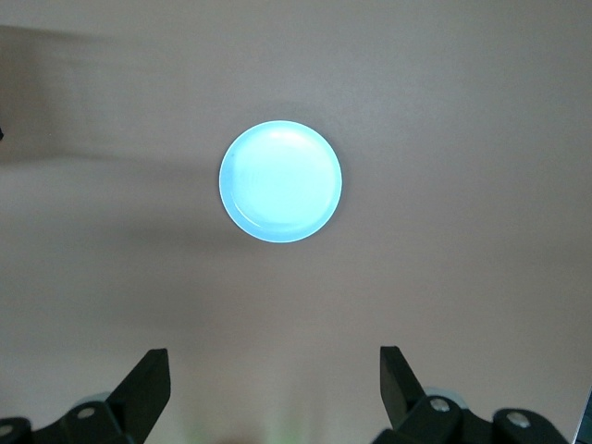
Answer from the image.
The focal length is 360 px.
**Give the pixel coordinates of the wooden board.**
no wooden board visible

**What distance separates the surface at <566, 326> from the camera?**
63.6 centimetres

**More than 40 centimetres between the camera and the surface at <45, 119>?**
yep

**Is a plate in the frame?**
yep

